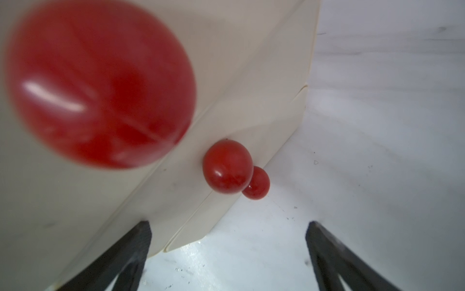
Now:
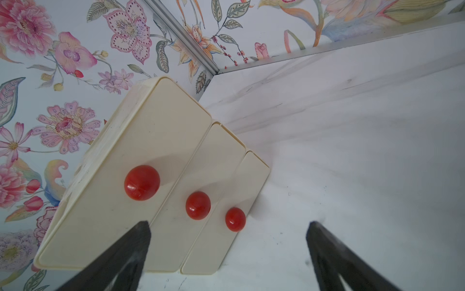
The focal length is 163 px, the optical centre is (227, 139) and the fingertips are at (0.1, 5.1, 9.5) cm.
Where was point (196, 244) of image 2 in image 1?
[195, 213]
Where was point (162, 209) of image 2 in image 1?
[158, 168]
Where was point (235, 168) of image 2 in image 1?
[282, 109]
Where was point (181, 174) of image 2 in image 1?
[215, 98]
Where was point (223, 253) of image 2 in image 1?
[218, 216]
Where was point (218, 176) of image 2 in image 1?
[259, 118]
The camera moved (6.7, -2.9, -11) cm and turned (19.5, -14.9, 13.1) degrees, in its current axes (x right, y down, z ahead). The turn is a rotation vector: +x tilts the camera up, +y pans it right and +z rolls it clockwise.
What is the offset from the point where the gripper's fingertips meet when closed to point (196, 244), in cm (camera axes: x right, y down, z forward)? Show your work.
Same point in image 1: (195, 213)
Lens distortion: small
Corrected for the turn = (195, 213) rotated by (-19.5, 14.9, -13.1) degrees = (265, 297)
Parallax in x = 265 - 196 = 69 px
Pixels from centre = 265 - 227 = 38 px
Depth = (focal length × move right - pixels from centre × move ahead) / parallax = (163 × 6.7 - 38 × (-11)) / 69 = (1092.1 - (-418)) / 69 = 1510.1 / 69 = 21.9 cm
Right of the camera ≈ -4.1 cm
Down from the camera ≈ 13.1 cm
Offset = (right, down, depth) - fingertips = (-4.1, 13.1, 21.9) - (0.1, 5.1, 9.5) = (-4.2, 8.0, 12.4) cm
Would closing now pinch that exact spot? no
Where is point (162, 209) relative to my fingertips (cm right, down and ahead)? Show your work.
Same point in image 1: (158, 168)
Lens distortion: small
Corrected for the turn = (158, 168) rotated by (-19.5, 14.9, -13.1) degrees = (213, 239)
Parallax in x = 213 - 162 = 51 px
Pixels from centre = 213 - 227 = -14 px
Depth = (focal length × move right - pixels from centre × move ahead) / parallax = (163 × 6.7 - (-14) × (-11)) / 51 = (1092.1 - 154) / 51 = 938.1 / 51 = 18.4 cm
Right of the camera ≈ -7.3 cm
Down from the camera ≈ 7.3 cm
Offset = (right, down, depth) - fingertips = (-7.3, 7.3, 18.4) - (0.1, 5.1, 9.5) = (-7.4, 2.2, 8.9) cm
Would closing now pinch that exact spot? no
